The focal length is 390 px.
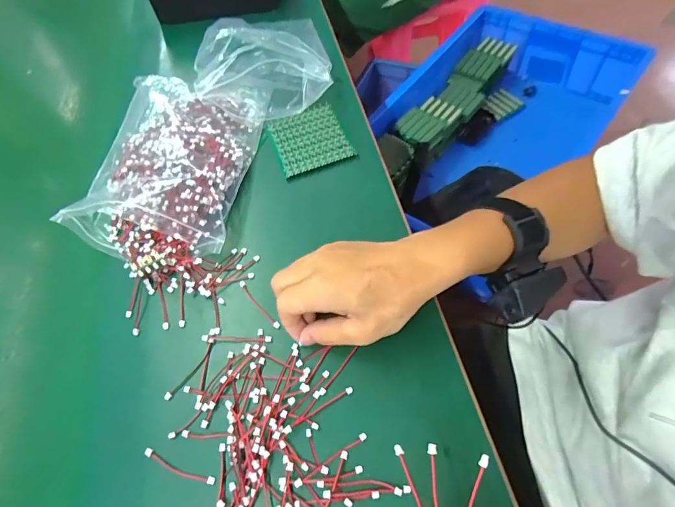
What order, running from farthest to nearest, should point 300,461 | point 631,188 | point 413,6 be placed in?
1. point 413,6
2. point 631,188
3. point 300,461

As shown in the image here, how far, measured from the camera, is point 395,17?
103.5 cm

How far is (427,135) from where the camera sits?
0.802 meters

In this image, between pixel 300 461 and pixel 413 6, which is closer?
pixel 300 461

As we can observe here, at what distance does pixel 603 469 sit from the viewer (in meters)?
0.361

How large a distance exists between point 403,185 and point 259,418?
0.591 m

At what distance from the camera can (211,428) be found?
29.1 centimetres

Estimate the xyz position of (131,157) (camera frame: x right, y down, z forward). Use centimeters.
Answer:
(-21.9, -10.2, 41.1)

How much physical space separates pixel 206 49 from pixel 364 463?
42.3 centimetres

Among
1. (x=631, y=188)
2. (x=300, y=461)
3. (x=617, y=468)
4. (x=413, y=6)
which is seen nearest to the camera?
(x=300, y=461)

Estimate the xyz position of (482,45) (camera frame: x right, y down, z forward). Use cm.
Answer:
(36.0, -51.4, 95.8)

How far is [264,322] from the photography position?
0.331 m

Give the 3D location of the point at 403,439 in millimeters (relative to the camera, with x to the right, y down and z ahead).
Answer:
(47, 133, 277)

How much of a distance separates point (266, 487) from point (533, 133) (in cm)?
95.5

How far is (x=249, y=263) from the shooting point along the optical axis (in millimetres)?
363

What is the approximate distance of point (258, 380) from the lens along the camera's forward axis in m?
0.305

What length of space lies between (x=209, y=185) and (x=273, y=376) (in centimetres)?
19.4

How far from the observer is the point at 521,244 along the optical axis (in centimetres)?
29.9

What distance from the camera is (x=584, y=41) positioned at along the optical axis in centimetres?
87.6

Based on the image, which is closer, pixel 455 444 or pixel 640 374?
pixel 455 444

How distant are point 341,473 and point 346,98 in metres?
0.386

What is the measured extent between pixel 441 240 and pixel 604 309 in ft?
0.900

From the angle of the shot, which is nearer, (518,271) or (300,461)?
(300,461)
